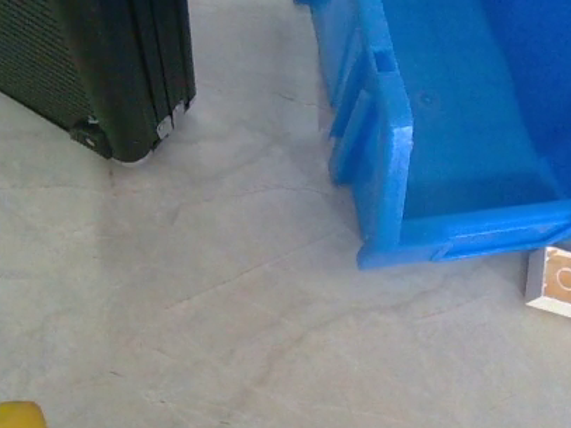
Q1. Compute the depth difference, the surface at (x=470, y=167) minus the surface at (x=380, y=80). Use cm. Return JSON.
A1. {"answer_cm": 11.2}

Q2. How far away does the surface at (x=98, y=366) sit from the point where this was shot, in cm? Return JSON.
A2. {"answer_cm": 27.9}

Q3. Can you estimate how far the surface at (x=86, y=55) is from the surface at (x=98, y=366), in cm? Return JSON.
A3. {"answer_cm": 15.1}

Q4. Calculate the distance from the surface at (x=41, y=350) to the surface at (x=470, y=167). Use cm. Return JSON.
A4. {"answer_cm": 26.4}

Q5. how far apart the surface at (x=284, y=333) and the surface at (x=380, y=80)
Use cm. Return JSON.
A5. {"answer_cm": 14.2}

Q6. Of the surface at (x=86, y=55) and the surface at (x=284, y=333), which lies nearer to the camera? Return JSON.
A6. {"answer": "surface at (x=86, y=55)"}

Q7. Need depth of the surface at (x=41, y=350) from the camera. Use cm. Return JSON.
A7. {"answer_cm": 27.9}

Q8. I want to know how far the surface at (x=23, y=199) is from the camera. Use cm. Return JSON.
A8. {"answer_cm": 30.8}

